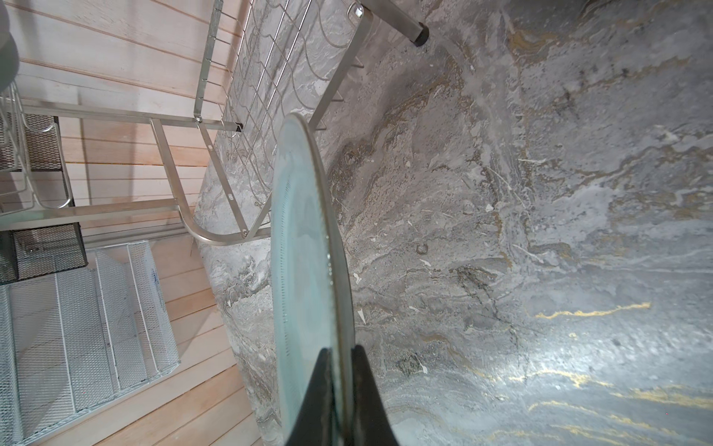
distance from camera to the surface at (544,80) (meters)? Approx. 0.184 m.
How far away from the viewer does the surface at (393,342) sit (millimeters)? Approx. 314 mm.
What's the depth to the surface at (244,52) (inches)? Approx. 18.2 in.
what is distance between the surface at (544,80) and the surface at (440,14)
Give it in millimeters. Approx. 106 mm.
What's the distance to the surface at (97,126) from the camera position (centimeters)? Approx. 49.4 cm.
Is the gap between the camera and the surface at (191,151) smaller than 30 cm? Nope.
